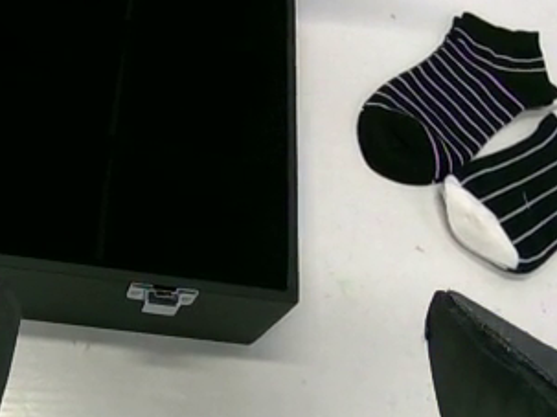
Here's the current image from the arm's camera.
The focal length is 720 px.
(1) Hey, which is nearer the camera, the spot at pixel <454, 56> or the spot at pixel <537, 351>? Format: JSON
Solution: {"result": "spot at pixel <537, 351>"}
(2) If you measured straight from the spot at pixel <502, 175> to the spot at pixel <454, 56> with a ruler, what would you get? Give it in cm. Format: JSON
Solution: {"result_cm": 10.8}
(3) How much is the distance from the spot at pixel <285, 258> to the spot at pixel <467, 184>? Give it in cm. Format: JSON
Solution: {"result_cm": 19.0}
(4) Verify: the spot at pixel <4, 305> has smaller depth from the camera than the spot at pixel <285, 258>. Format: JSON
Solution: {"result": true}
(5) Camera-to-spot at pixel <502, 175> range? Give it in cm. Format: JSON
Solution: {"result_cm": 50.6}
